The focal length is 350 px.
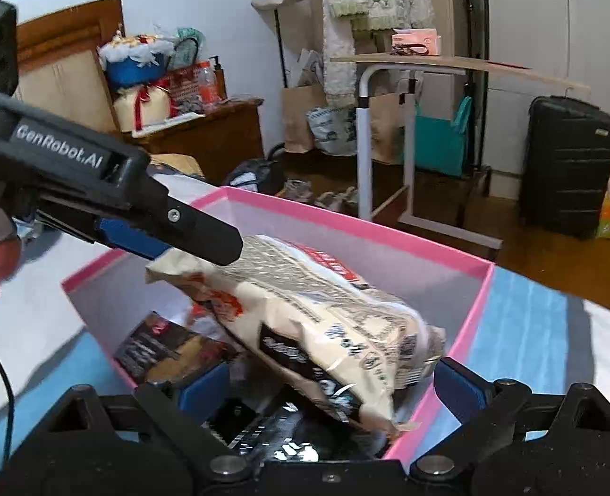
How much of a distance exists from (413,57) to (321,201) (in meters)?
0.771

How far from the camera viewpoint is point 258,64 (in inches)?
61.29

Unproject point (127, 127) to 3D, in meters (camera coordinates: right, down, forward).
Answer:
(-0.594, -0.412, 1.026)

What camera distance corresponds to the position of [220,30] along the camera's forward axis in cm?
133.7

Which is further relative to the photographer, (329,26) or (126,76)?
(329,26)

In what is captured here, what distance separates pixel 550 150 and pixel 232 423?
1.362 meters

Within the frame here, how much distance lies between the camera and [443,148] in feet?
4.148

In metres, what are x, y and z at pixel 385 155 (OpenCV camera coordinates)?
(0.325, -0.388, 1.396)

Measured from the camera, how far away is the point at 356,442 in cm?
19.4

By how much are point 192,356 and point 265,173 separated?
930 millimetres

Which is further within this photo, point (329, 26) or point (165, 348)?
point (329, 26)

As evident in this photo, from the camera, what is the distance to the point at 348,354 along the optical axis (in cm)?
14.1

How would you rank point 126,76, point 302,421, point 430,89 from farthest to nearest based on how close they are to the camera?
point 430,89 → point 126,76 → point 302,421

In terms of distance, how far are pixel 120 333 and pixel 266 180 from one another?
821mm

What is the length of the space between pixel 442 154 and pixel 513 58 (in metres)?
0.549

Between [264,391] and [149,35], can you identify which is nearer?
[264,391]

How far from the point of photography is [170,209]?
0.139 metres

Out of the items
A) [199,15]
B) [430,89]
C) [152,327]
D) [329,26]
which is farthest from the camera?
[430,89]

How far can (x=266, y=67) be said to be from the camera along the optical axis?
1.592 metres

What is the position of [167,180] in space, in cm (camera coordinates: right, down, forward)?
(-32.0, -16.3, 77.2)

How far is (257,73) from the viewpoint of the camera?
1571 mm

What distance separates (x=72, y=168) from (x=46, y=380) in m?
0.367

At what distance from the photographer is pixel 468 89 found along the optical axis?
137.2cm
